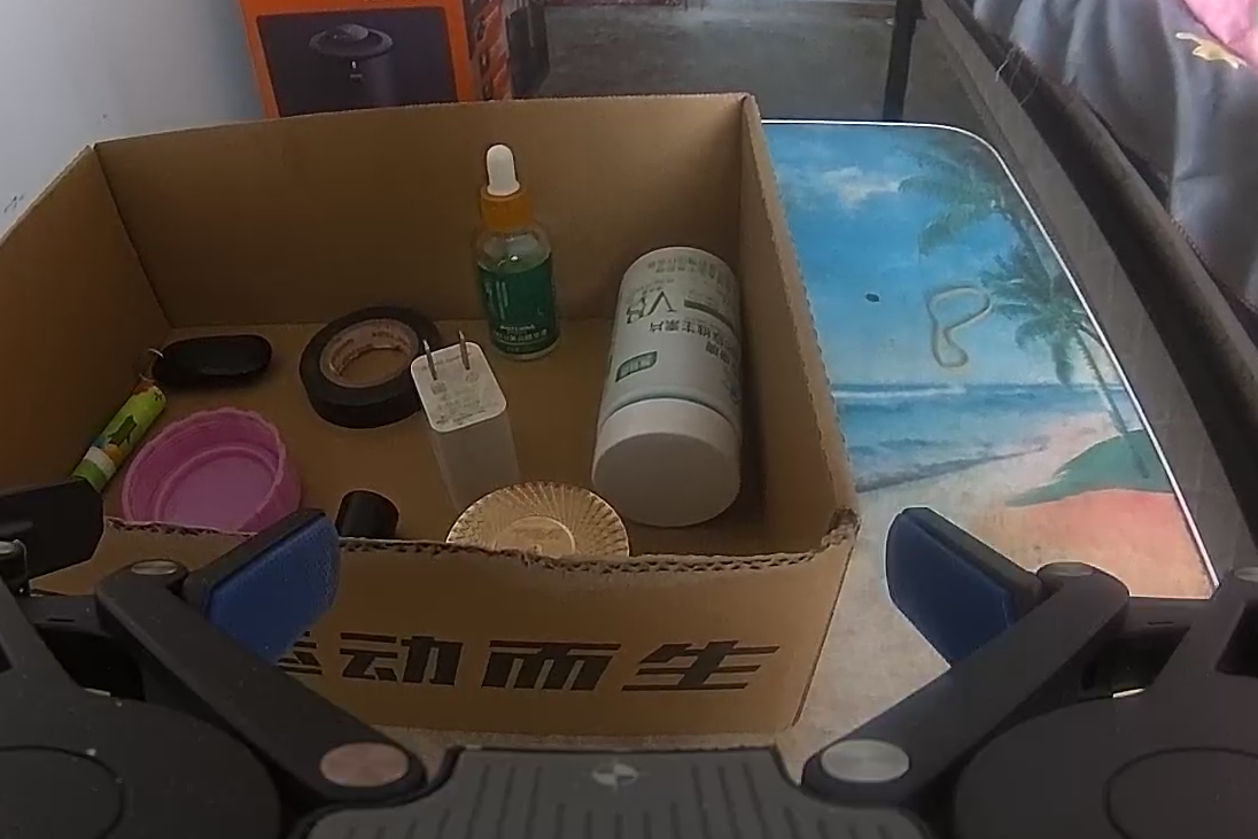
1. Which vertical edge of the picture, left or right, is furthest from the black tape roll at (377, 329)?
right
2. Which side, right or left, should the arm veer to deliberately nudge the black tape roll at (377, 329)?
left
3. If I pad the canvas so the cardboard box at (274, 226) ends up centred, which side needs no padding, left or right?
right
